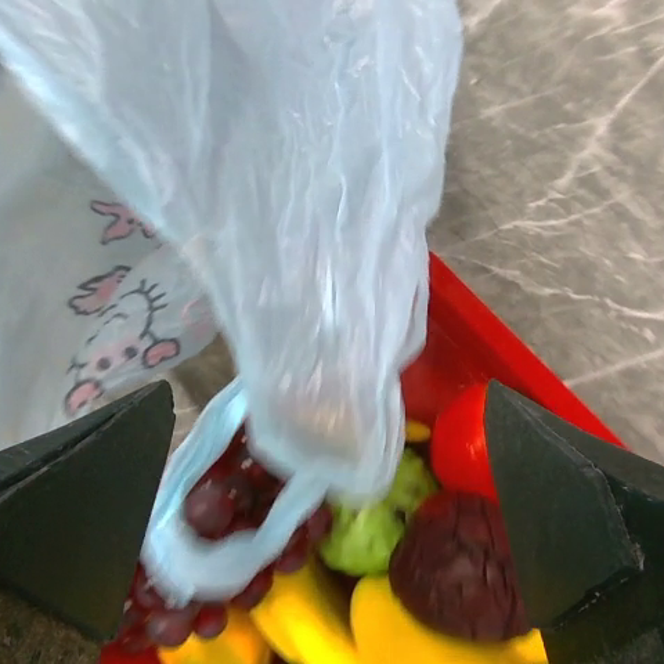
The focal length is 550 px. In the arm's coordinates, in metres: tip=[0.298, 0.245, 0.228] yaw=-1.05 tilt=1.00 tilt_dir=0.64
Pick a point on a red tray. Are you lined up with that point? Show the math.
Red tray: pixel (469, 346)
Spot straight below the gripper: (336, 396)
Offset right in the picture ≈ 0.045 m
Offset up in the picture ≈ 0.027 m
Picture right, in the arm's axes = (cos(yaw), sin(yaw)) = (cos(-1.05), sin(-1.05)) = (0.498, -0.867)
Picture up, in the arm's axes = (-sin(yaw), cos(yaw)) = (0.867, 0.498)
Move = offset right × picture right + offset up × picture up = 0.045 × (0.498, -0.867) + 0.027 × (0.867, 0.498) = (0.046, -0.026) m
Target = tip + move = (0.298, 0.245) + (0.046, -0.026) = (0.344, 0.219) m
Distance to move = √(0.046² + (-0.026)²) = 0.053 m
Lined up (within 0.02 m)? 0.053 ≥ 0.02, so no
